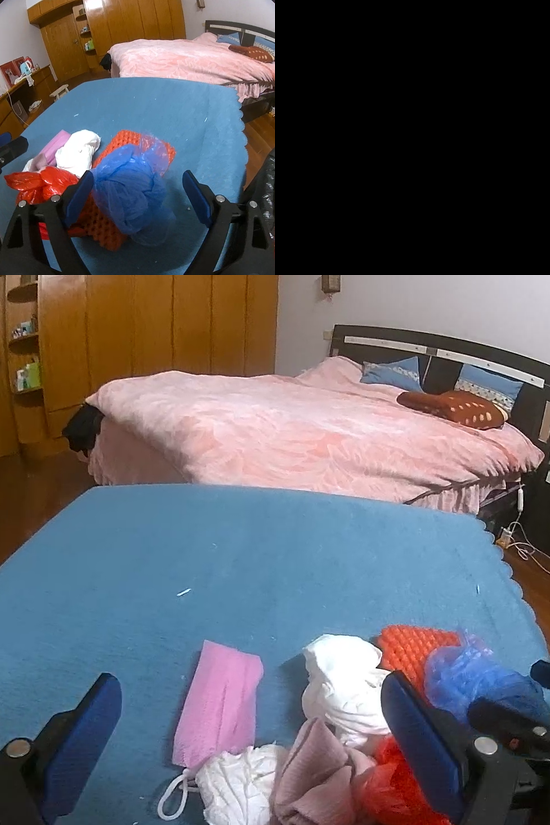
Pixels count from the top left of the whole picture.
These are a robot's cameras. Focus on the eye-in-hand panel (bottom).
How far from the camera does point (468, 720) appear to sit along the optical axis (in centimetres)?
14.6

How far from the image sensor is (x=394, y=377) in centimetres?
199.4

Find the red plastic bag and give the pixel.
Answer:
(395, 792)

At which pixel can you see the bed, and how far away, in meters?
[308, 432], 0.696 meters

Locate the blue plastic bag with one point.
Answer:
(476, 679)

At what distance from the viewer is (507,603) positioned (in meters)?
0.30

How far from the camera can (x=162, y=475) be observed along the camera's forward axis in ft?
2.48

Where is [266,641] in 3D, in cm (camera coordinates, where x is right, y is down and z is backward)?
(-0.6, 6.7, -24.7)

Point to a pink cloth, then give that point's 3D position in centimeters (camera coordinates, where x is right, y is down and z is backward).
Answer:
(319, 781), at (2.0, 9.5, -11.9)

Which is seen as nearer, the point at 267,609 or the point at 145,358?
the point at 267,609

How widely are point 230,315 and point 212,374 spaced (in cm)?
65.7

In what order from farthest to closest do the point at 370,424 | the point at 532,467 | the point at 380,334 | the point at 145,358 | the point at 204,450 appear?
the point at 145,358, the point at 380,334, the point at 532,467, the point at 370,424, the point at 204,450

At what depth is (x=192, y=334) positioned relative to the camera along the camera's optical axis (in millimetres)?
2671

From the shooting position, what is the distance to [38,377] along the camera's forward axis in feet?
6.86

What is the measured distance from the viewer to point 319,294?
2546 millimetres

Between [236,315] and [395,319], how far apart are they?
1.55 meters

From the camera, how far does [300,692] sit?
0.689ft

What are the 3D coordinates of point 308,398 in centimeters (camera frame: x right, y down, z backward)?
(14.6, -63.0, -133.0)

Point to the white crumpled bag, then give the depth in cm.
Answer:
(341, 684), 16.8 cm

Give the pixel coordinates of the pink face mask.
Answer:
[217,707]

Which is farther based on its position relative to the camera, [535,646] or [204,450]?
[204,450]

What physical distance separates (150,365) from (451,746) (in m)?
3.23

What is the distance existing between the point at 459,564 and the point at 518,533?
1619mm
